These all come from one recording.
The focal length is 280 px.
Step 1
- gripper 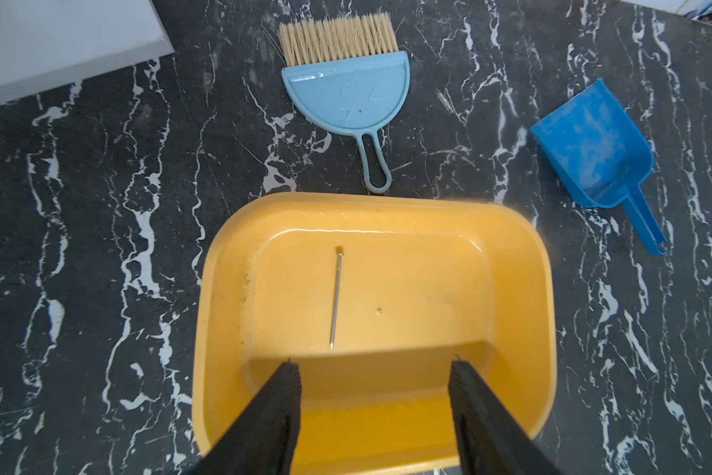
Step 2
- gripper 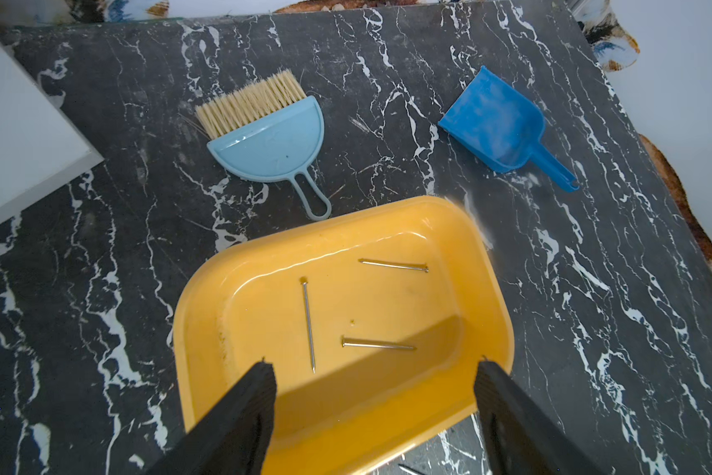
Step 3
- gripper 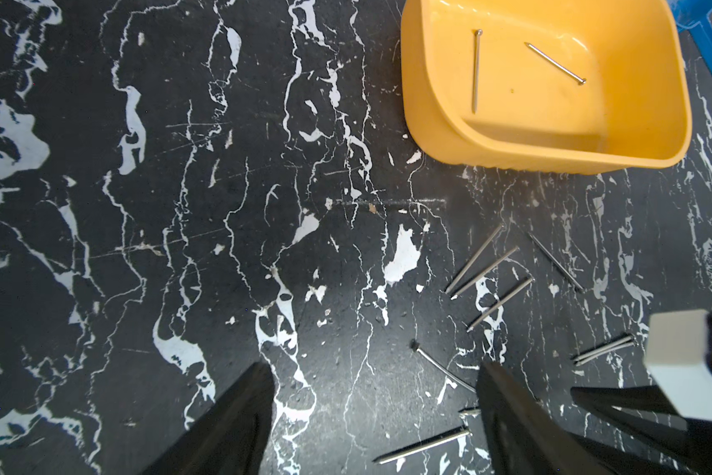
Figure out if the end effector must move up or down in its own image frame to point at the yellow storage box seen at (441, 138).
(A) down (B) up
B

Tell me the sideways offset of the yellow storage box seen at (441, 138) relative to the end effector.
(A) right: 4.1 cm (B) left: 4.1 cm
A

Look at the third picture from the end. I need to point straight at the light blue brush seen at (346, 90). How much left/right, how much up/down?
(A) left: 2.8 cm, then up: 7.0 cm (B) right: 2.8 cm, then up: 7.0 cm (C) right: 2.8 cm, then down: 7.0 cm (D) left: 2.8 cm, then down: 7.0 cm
A

